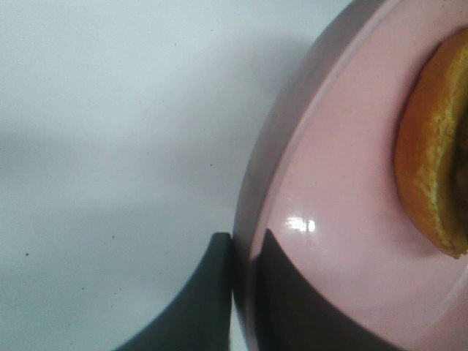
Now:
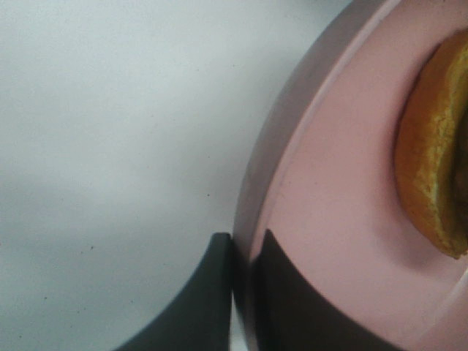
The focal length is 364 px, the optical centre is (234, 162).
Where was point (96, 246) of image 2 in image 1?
[116, 241]
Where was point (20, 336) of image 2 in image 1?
[68, 330]
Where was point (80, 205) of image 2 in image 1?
[92, 210]
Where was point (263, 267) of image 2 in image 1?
on the gripper
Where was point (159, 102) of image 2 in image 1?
[143, 96]
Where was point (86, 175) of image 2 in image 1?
[90, 182]
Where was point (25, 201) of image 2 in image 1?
[40, 220]
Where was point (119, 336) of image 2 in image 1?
[155, 307]
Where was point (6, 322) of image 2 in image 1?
[53, 322]
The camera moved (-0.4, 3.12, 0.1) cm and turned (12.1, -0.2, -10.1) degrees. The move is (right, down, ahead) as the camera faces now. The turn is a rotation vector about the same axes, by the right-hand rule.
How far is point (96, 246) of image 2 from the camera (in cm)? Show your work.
Same point in image 1: (116, 241)
Lens distortion: small
Without the rotation = (116, 241) rotated by (-12.1, 0.2, 10.1) degrees = (90, 302)
Disparity in y = 302 - 246 = 56 px
Pixels from centre = 302 - 162 = 140 px
Depth = (focal length * move down - pixels from centre * move ahead) / disparity = (364 * 3.12 - 140 * 0.1) / 56 = (1135.68 - 14) / 56 = 1121.68 / 56 = 20.0 cm
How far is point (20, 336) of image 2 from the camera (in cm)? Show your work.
Same point in image 1: (68, 330)
Lens distortion: small
Without the rotation = (68, 330) rotated by (-12.1, 0.2, 10.1) degrees = (12, 396)
Disparity in y = 396 - 336 = 60 px
Pixels from centre = 396 - 162 = 234 px
Depth = (focal length * move down - pixels from centre * move ahead) / disparity = (364 * 3.12 - 234 * 0.1) / 60 = (1135.68 - 23.4) / 60 = 1112.28 / 60 = 18.5 cm
